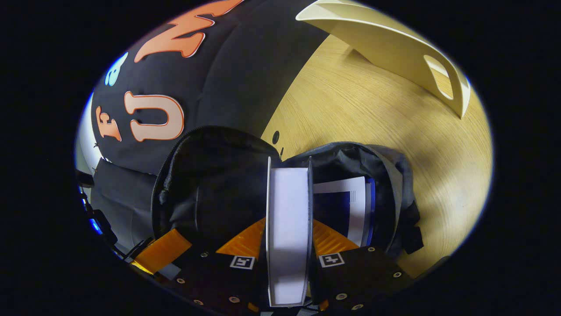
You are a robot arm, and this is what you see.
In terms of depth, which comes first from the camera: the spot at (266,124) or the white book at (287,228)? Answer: The white book at (287,228).
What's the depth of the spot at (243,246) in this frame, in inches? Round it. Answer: Approx. 3 inches.
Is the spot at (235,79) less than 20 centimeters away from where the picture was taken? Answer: Nope.
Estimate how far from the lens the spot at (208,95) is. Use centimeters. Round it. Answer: Approx. 42 centimeters.
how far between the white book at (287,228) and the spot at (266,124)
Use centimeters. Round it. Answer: Approx. 62 centimeters.
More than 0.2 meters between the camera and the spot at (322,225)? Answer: Nope.
